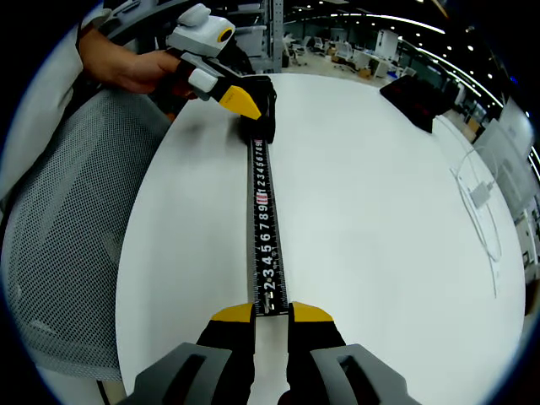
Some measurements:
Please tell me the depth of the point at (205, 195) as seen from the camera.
I'd estimate 179 millimeters.
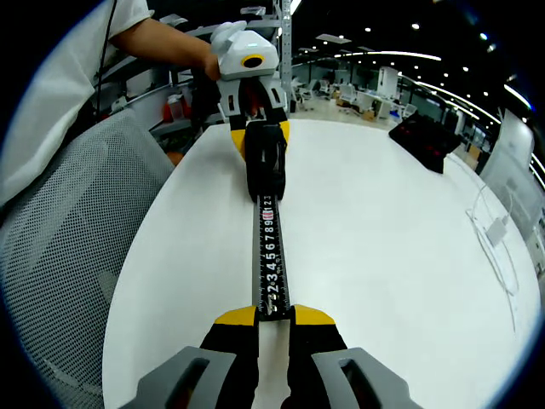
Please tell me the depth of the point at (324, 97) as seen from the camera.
I'd estimate 3968 millimeters.
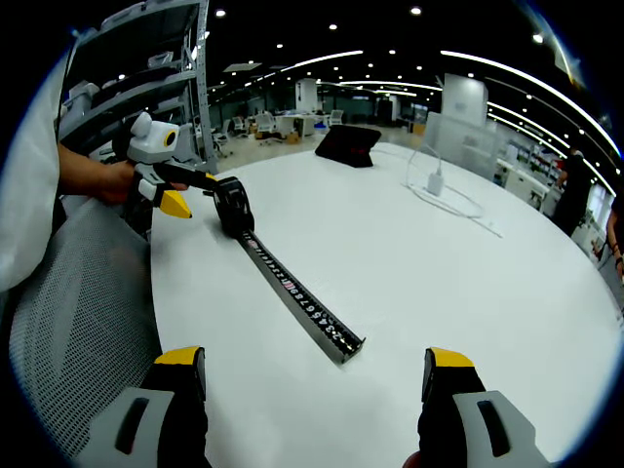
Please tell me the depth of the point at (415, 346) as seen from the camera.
I'd estimate 173 millimeters.
